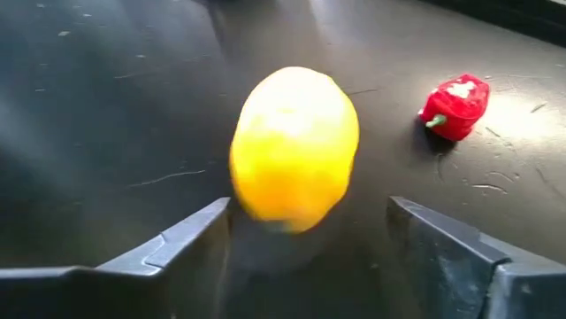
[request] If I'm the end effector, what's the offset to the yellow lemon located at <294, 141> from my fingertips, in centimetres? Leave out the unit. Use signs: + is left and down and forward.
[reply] 0.9, -2.9, -0.8
